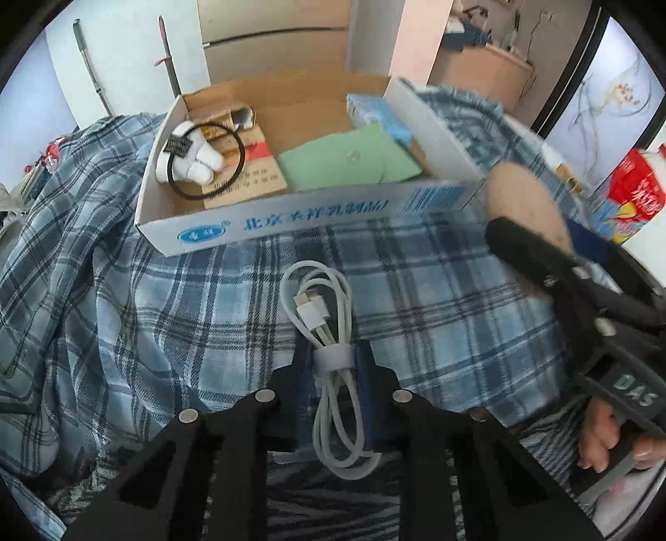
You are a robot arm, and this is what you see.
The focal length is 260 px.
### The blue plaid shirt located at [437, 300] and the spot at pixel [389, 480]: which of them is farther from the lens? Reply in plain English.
The blue plaid shirt located at [437, 300] lies farther out.

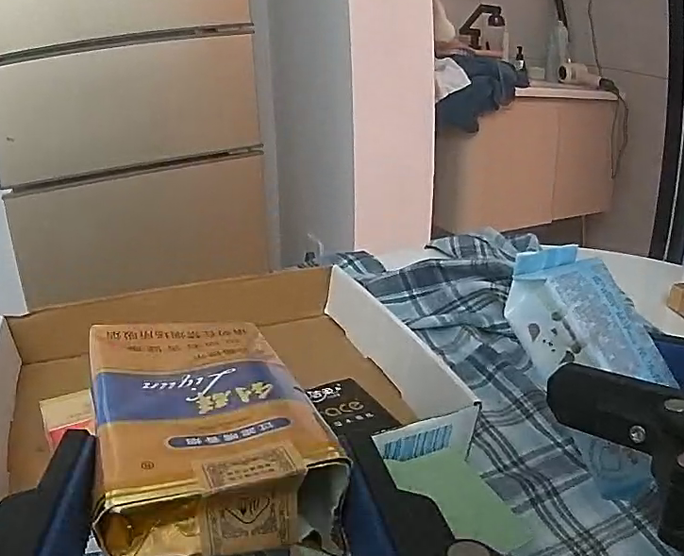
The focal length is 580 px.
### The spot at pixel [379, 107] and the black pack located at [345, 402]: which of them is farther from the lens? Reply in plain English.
The spot at pixel [379, 107] lies farther out.

